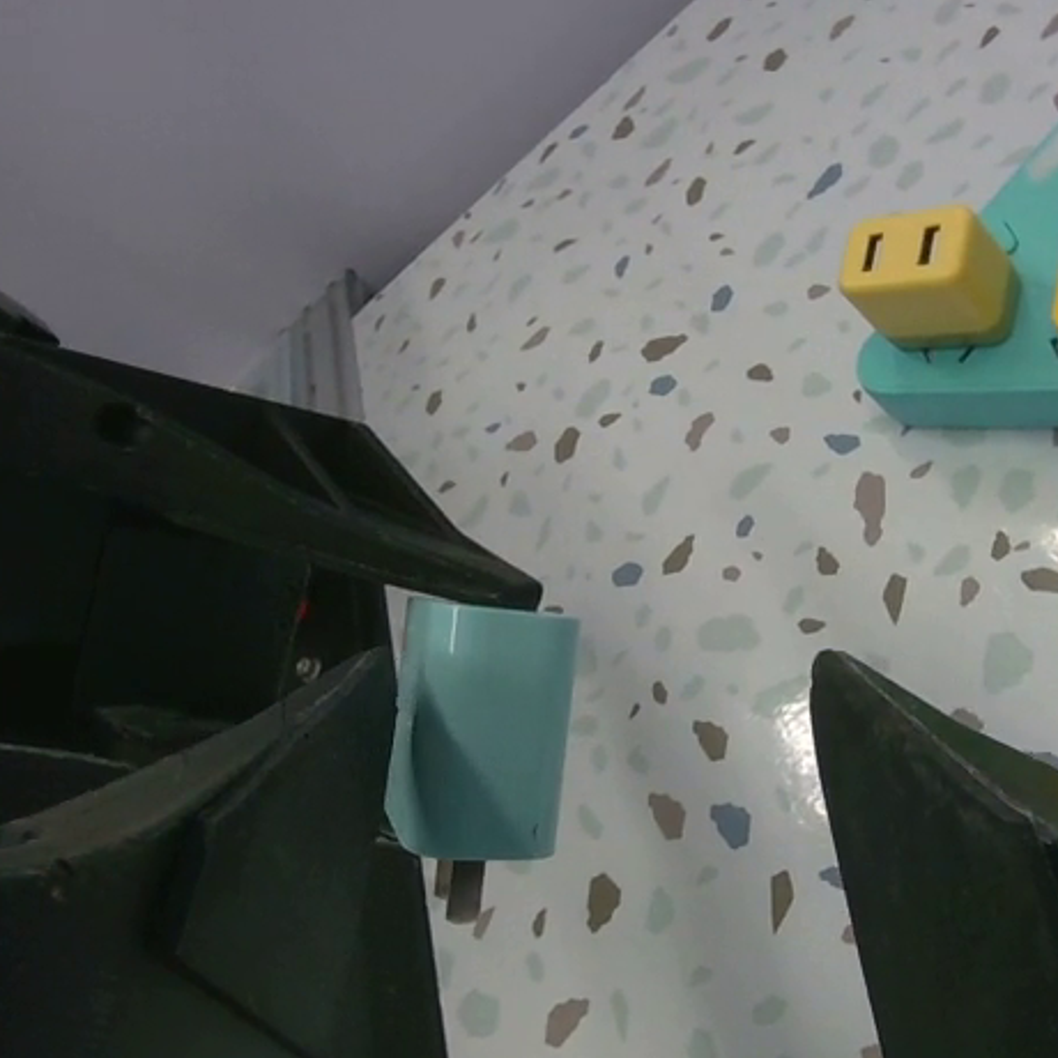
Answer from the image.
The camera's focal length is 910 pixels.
Does the small yellow plug @ 930,279 fit in 0.9 in of space side to side? Yes or no?
=> No.
Where along the depth axis is the small yellow plug @ 930,279, counting from the camera in inches?
=> 10.2
